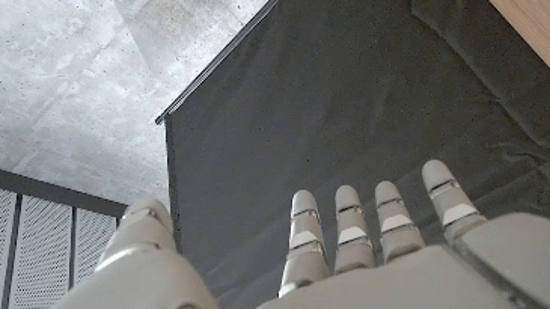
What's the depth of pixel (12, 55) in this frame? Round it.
Roughly 106 cm from the viewpoint.
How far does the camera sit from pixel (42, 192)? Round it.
About 141 cm from the camera.
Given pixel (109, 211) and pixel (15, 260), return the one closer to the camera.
Looks like pixel (15, 260).
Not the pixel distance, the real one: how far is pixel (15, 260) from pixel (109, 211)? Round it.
The distance is about 42 cm.
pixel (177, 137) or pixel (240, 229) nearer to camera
Pixel (240, 229) is closer.
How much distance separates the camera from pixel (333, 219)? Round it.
It's roughly 62 cm from the lens.
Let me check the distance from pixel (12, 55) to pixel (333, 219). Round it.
Just about 103 cm.
